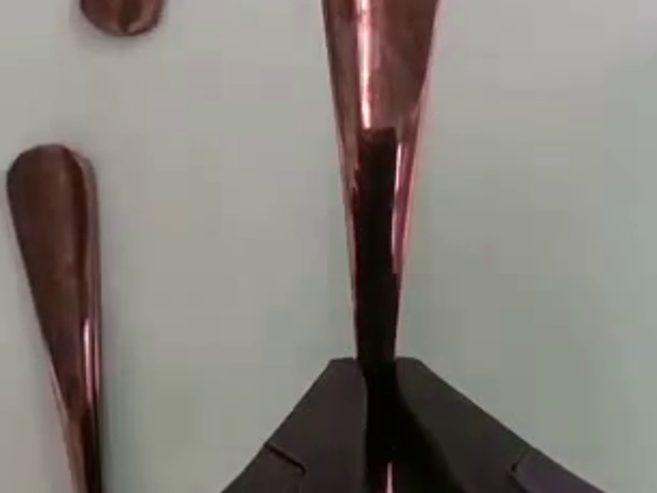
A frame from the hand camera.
depth of the spot at pixel (591, 289) - 13.5cm
depth order the spot at pixel (558, 470) vs the spot at pixel (440, 354) - farther - the spot at pixel (440, 354)
the spot at pixel (556, 270) camera distance - 13.6cm
viewer distance to the spot at pixel (128, 164) - 14.1cm
the spot at pixel (278, 138) z-depth - 14.1cm
d(the spot at pixel (128, 164), the spot at pixel (278, 138)) - 3.1cm
the spot at pixel (591, 289) → the spot at pixel (556, 270) length - 0.8cm
the spot at pixel (154, 29) depth estimate - 14.4cm
